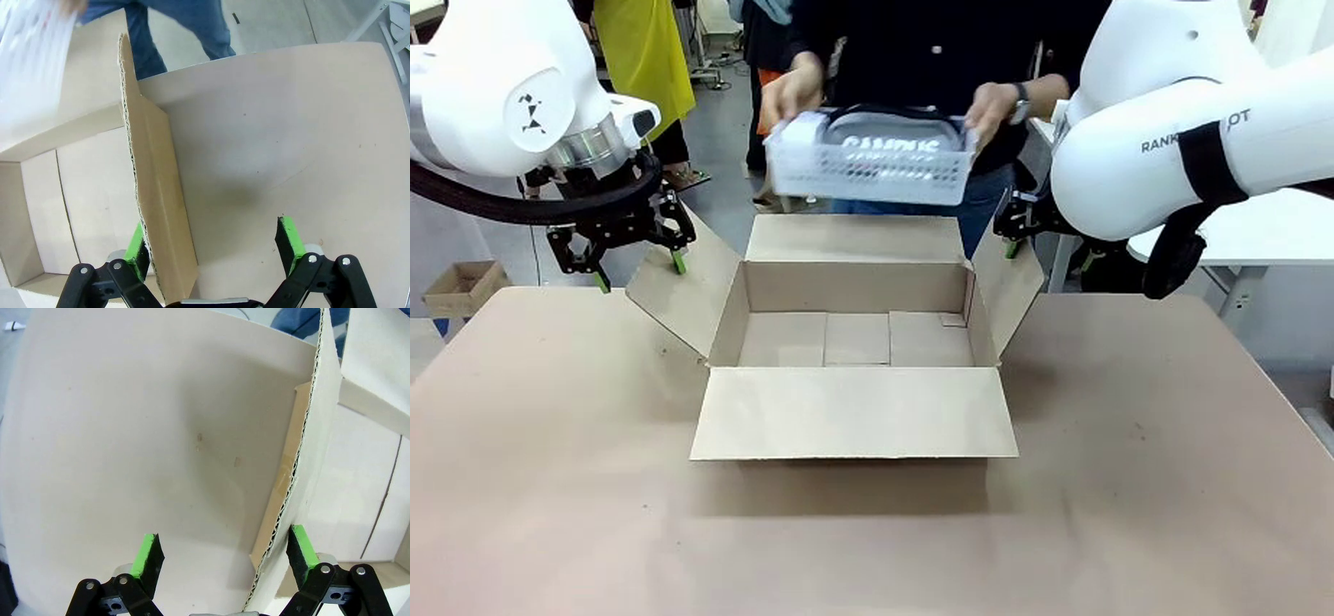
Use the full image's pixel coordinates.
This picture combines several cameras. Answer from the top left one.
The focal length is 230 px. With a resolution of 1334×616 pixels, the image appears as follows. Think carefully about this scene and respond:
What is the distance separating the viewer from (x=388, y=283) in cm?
28.6

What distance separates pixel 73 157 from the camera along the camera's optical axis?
364mm

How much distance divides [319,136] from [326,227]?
13.9cm

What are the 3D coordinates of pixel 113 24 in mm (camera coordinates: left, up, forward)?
(117, 171, 245)

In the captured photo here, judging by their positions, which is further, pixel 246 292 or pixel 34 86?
pixel 246 292

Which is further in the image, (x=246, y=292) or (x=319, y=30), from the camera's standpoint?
(x=319, y=30)

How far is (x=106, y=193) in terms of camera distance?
353mm

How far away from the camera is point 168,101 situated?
34.6 cm

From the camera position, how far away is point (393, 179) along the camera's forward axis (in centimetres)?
29.6

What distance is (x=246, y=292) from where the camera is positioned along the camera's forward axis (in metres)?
0.32

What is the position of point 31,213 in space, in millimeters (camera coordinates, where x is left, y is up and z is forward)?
(363, -115, 377)

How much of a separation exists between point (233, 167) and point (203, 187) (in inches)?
2.06

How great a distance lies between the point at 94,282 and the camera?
3.51 inches

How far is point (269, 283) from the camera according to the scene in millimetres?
318

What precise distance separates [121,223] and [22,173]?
26.5 cm

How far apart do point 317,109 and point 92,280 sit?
34.5cm

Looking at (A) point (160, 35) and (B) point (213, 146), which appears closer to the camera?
(B) point (213, 146)
